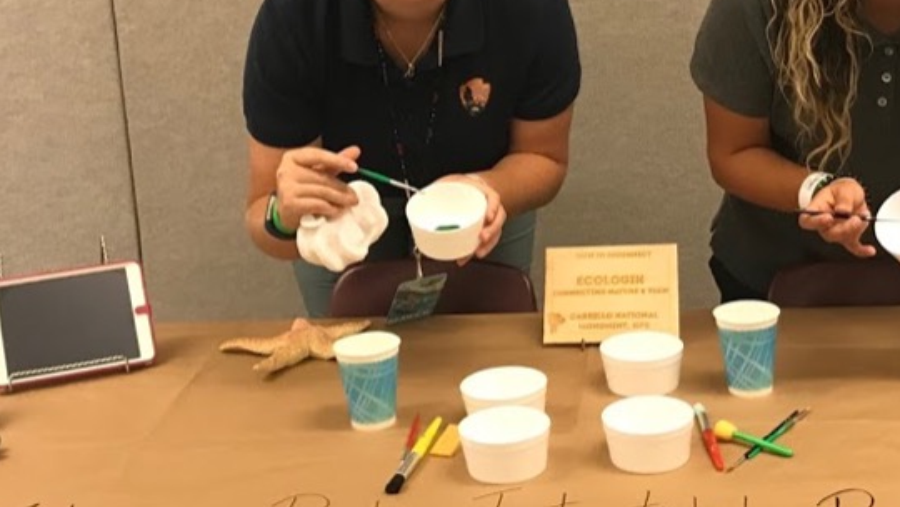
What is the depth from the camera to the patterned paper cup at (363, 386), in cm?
147.9
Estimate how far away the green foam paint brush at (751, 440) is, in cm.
140.2
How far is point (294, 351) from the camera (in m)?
1.739
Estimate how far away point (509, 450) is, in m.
1.343
